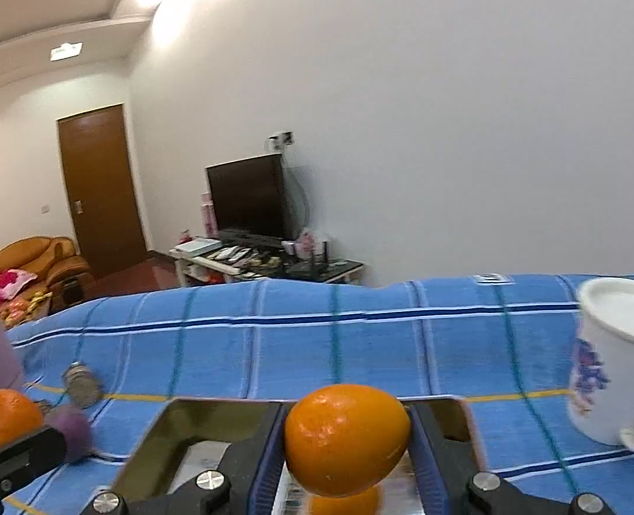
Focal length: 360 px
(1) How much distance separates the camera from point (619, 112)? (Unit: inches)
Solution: 27.8 in.
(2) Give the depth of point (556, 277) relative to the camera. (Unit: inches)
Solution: 12.1 in.
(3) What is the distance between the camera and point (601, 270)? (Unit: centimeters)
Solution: 86.4 cm.
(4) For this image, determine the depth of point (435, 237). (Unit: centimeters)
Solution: 133.9 cm.
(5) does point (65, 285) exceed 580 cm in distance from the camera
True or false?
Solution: False.
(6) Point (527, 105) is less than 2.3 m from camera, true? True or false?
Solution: True.
